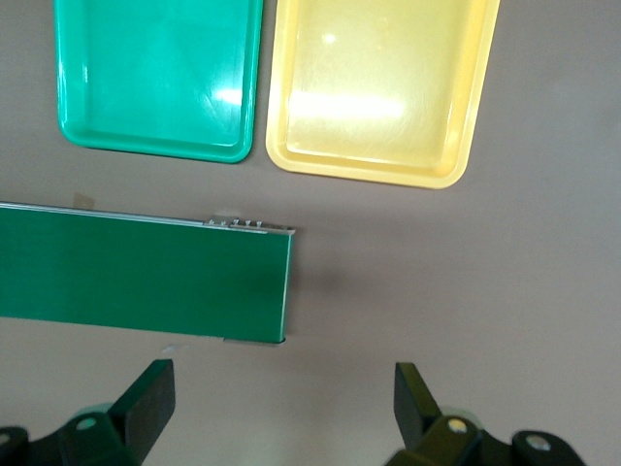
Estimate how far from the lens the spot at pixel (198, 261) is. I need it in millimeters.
479 mm from the camera.
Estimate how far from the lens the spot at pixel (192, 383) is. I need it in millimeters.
597 mm from the camera.
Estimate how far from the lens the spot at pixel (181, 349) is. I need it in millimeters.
584 mm from the camera.
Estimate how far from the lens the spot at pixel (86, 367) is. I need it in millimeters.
591 mm from the camera.
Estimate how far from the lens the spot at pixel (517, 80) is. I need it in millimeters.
493 mm from the camera.
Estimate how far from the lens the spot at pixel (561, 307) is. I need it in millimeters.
564 mm from the camera.
